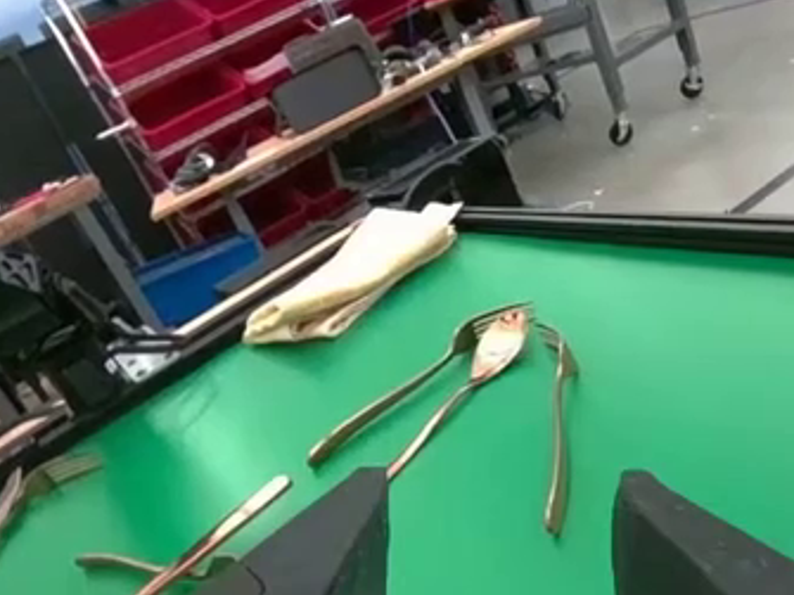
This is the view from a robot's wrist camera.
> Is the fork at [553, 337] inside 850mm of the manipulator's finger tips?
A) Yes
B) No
A
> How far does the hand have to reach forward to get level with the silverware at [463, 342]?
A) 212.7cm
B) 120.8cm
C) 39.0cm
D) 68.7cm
C
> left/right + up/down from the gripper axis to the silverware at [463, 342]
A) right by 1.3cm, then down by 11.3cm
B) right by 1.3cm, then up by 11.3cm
A
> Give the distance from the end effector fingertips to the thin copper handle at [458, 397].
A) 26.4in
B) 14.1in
B
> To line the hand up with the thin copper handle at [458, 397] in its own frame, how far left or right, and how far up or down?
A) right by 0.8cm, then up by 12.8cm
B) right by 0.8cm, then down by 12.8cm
B
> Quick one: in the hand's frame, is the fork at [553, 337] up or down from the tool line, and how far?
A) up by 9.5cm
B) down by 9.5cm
B
